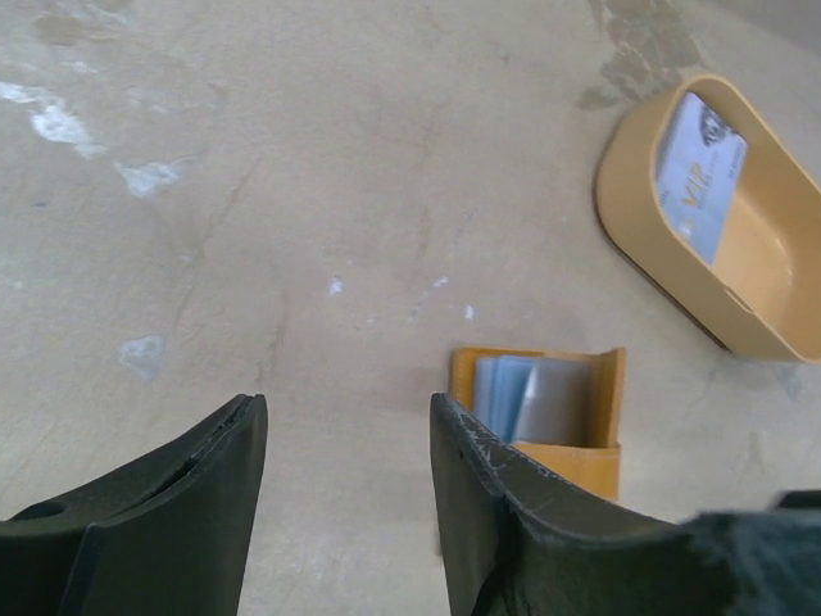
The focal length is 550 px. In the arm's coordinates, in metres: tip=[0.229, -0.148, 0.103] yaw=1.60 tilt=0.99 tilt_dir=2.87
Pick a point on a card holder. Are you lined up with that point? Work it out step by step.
Card holder: pixel (588, 465)
Spot straight below the gripper: (264, 390)
Offset right in the image ≈ 0.118 m
Offset up in the image ≈ -0.029 m
Image right, in the arm's axes = (cos(yaw), sin(yaw)) = (cos(1.60), sin(1.60)) = (-0.029, 1.000)
Image up, in the arm's axes = (-sin(yaw), cos(yaw)) = (-1.000, -0.029)
Move = offset right × image right + offset up × image up = 0.118 × (-0.029, 1.000) + (-0.029) × (-1.000, -0.029) = (0.026, 0.119) m
Goal = tip + move = (0.229, -0.148) + (0.026, 0.119) = (0.255, -0.029) m
Distance to move = √(0.026² + 0.119²) = 0.122 m
Lined up (within 0.02 m)? 0.122 ≥ 0.02, so no
